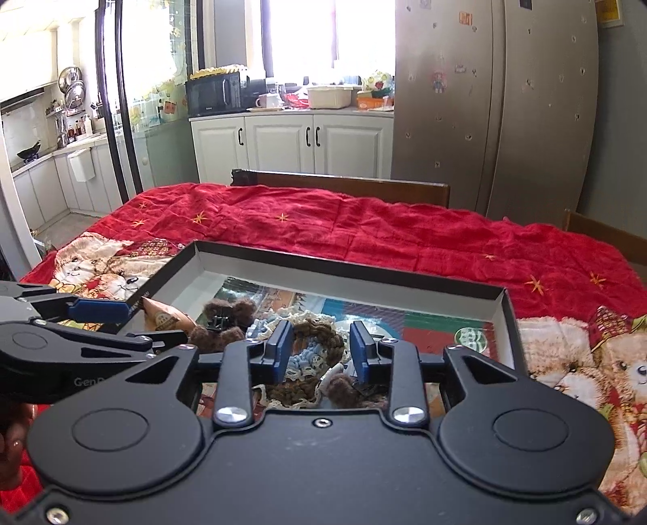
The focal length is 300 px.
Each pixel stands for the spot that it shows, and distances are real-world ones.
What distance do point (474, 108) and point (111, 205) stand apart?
9.101ft

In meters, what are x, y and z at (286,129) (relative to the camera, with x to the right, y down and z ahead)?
(-0.207, -0.732, 1.631)

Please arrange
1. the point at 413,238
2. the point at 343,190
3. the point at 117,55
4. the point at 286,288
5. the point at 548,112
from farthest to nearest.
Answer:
1. the point at 117,55
2. the point at 548,112
3. the point at 343,190
4. the point at 413,238
5. the point at 286,288

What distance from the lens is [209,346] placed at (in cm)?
20.6

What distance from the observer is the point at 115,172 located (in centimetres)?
144.6

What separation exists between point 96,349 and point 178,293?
0.191 metres

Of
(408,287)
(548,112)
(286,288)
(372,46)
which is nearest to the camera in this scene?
(408,287)

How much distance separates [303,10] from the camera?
5.191ft

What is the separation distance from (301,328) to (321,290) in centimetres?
7.6

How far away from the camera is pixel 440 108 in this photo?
1.025 meters

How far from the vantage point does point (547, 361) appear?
199mm

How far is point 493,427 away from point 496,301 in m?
0.226

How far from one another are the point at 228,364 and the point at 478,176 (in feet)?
4.212

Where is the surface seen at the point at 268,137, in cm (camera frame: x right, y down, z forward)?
(-32.3, -70.5, 168.8)

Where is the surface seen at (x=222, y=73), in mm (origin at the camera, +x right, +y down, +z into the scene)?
(-621, -1133, 1557)

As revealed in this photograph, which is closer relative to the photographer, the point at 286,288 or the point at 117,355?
the point at 117,355

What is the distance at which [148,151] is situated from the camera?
67.26 inches

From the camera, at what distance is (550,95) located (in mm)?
814

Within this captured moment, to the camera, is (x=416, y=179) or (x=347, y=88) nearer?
(x=416, y=179)

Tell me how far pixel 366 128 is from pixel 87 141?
2.452 metres

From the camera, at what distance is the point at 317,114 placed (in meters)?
1.540

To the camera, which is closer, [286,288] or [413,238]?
[286,288]

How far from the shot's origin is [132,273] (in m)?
0.329
